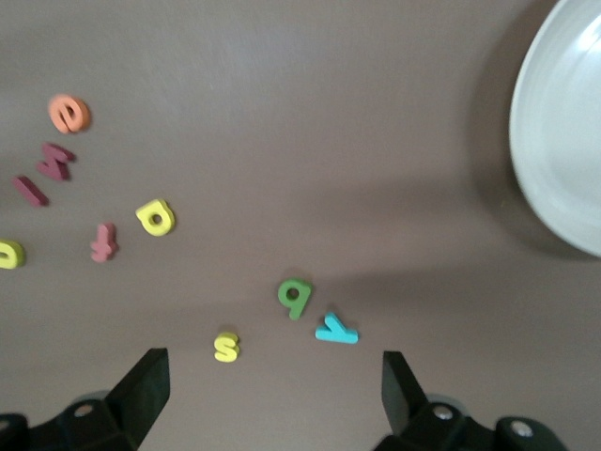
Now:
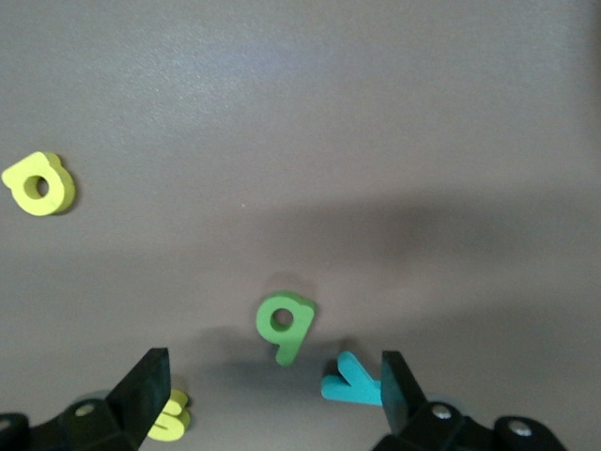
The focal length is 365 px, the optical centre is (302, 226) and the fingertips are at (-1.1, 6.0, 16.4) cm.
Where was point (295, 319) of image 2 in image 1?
[300, 294]
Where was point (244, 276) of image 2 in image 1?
[271, 269]
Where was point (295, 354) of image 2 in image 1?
[300, 313]
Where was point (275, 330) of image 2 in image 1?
[289, 300]
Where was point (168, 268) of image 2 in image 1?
[227, 264]
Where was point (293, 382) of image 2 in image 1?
[299, 329]
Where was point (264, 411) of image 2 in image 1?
[282, 345]
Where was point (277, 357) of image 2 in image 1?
[290, 315]
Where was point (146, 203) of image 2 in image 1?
[214, 226]
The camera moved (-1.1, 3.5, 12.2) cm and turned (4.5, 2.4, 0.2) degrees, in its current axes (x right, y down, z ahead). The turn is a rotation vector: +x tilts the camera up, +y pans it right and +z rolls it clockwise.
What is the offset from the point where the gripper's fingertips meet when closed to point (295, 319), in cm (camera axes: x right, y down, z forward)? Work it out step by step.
In image 1: (300, 294)
Lens distortion: small, but there's too little parallax to triangulate reliably
Depth ≈ 16.4 cm
Right of the camera = (x − centre x) × depth ÷ focal length = (295 − 302) × 16.4 ÷ 365 = -0.3 cm
Down from the camera = (y − centre y) × depth ÷ focal length = (319 − 226) × 16.4 ÷ 365 = 4.2 cm
From the fingertips = (right, down, depth) − fingertips = (-0.3, 4.2, 16.4) − (-1.1, 6.0, 16.4) = (0.8, -1.8, 0.0) cm
Between the fingers? maybe
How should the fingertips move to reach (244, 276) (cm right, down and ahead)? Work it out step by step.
In image 1: (271, 269)
Lens distortion: small
With the camera's turn undone = (271, 269) rotated by (-4.5, -2.4, -0.2) degrees = (255, 299)
Disparity in y = 299 − 276 = 23 px
Pixels from centre = 299 − 226 = 73 px
Depth = (focal length × move down − pixels from centre × move ahead) ÷ disparity = (365 × 3.5 − 73 × 12.2) ÷ 23 = (1277.5 − 890.6) ÷ 23 = 386.9 ÷ 23 = 16.8 cm
Right of the camera = (x − centre x) × depth ÷ focal length = (244 − 302) × 16.8 ÷ 365 = -2.7 cm
Down from the camera = (y − centre y) × depth ÷ focal length = (276 − 226) × 16.8 ÷ 365 = 2.3 cm
From the fingertips = (right, down, depth) − fingertips = (-2.7, 2.3, 16.8) − (-1.1, 6.0, 16.4) = (-1.6, -3.7, 0.4) cm
Between the fingers? no
